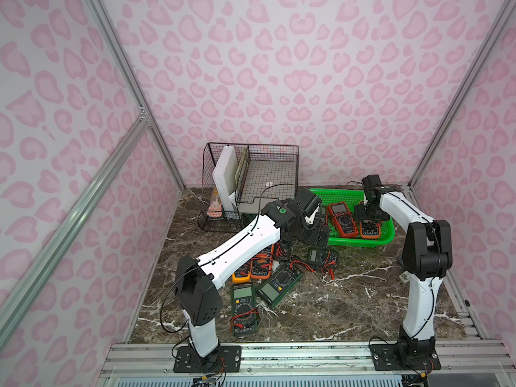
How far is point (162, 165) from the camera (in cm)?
110.8
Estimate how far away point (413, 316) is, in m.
0.638
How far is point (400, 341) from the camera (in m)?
0.675
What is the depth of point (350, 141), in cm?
108.5
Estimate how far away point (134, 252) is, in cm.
91.0
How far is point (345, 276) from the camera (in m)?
0.922
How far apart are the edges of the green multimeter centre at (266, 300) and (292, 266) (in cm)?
15.0
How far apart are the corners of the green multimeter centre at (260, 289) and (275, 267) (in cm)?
9.8
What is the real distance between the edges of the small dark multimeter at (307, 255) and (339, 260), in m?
0.123
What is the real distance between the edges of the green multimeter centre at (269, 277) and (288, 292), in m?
0.085
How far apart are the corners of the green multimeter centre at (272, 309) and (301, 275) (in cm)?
15.6
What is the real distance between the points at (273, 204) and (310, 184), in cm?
68.6
